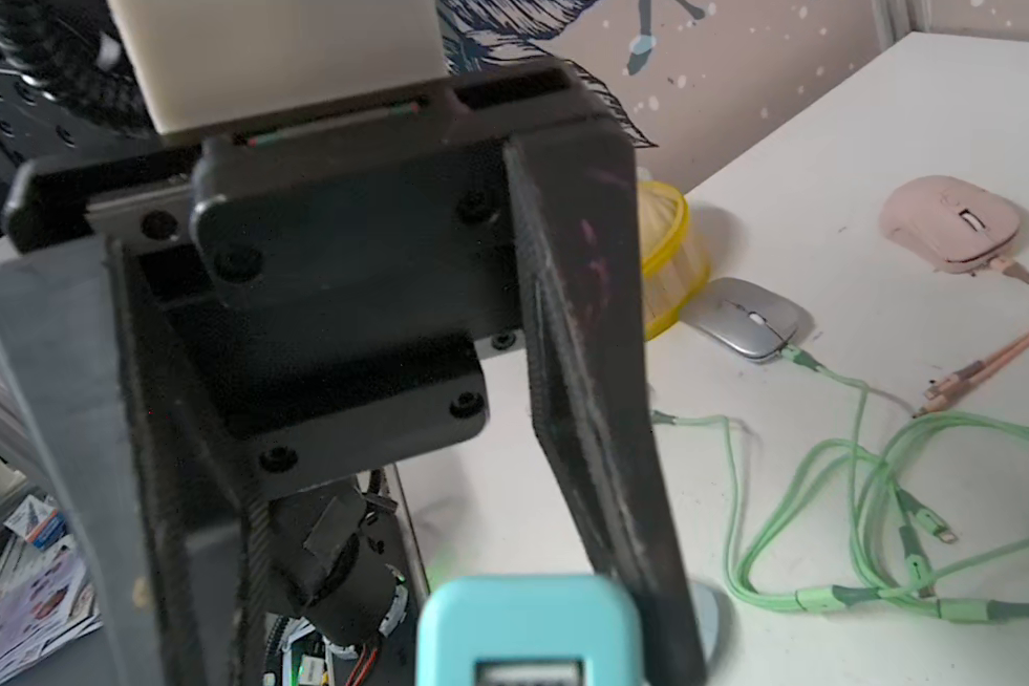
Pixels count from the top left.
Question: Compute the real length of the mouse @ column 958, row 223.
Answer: 0.09 m

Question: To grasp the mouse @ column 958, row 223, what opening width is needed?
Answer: 0.06 m

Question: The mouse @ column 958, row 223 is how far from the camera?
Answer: 0.50 m

